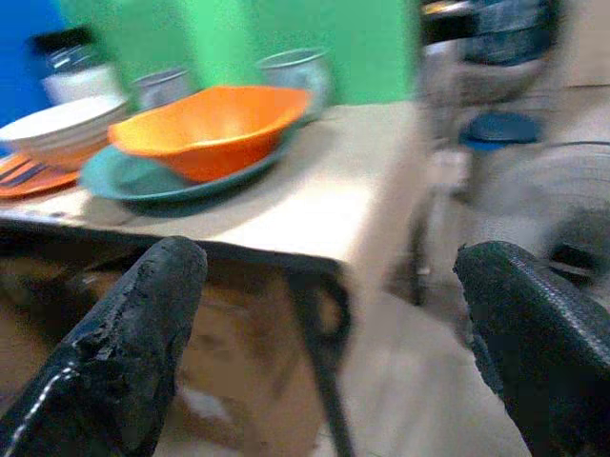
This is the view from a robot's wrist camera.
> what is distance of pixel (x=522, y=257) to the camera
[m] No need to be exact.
0.08 meters.
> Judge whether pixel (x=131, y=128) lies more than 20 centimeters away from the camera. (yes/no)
Yes.
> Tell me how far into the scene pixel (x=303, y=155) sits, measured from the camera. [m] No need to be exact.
0.41 meters.
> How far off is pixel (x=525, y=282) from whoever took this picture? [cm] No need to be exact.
7 centimeters.
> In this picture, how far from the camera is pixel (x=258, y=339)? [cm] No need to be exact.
54 centimeters.
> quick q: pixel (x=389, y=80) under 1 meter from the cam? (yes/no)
Yes.
